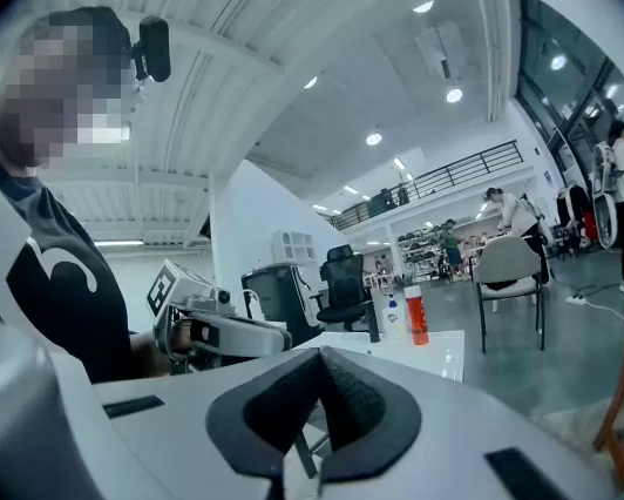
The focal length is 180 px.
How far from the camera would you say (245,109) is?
146.4 cm

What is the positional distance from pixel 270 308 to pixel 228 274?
0.655m

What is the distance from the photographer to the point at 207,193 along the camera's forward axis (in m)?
2.455

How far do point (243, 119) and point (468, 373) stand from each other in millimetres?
2791

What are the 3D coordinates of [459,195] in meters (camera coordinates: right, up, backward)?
(4.777, 1.866, -4.627)

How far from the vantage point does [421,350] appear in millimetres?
478

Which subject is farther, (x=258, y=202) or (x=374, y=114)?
(x=374, y=114)

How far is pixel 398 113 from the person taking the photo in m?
4.863

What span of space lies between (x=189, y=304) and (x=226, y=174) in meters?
2.468

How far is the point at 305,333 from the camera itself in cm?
187.3

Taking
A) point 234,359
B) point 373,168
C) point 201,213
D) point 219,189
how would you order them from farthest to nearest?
1. point 373,168
2. point 201,213
3. point 219,189
4. point 234,359

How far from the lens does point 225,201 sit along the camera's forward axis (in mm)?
2142

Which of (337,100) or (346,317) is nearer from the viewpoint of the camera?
(346,317)

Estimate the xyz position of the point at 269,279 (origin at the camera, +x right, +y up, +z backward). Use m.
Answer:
(-0.460, -0.317, -1.843)

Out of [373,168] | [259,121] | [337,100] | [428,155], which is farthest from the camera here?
[373,168]

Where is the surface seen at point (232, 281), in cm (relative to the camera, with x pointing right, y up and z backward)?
(-92.6, -35.4, -194.7)

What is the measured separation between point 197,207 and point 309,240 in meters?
2.399

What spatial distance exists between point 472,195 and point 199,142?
6985mm

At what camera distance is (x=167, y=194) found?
248.6 cm

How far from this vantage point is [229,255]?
78.87 inches

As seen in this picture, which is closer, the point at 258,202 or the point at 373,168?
the point at 258,202

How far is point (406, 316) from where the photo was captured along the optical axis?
59.1cm

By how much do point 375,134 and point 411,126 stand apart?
1.661 m
